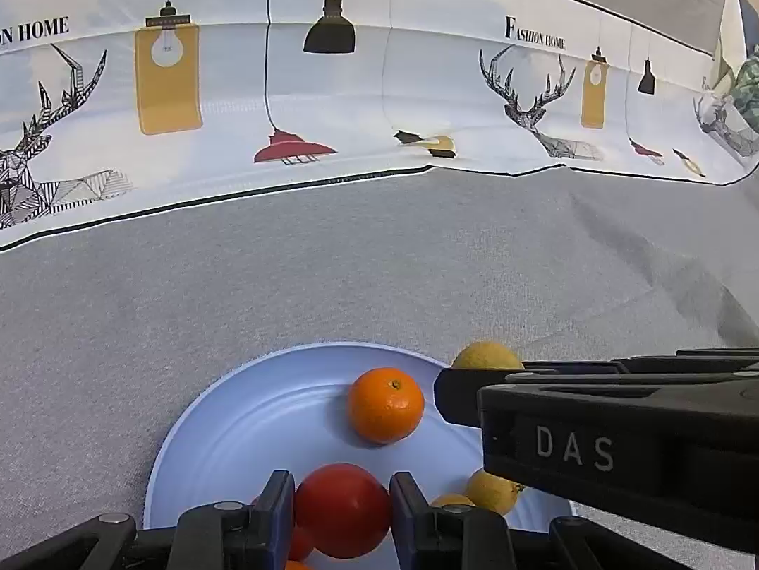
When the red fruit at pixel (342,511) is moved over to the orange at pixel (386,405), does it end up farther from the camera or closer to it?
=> Farther
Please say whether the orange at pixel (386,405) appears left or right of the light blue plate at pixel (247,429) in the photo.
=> Right
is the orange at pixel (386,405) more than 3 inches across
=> No
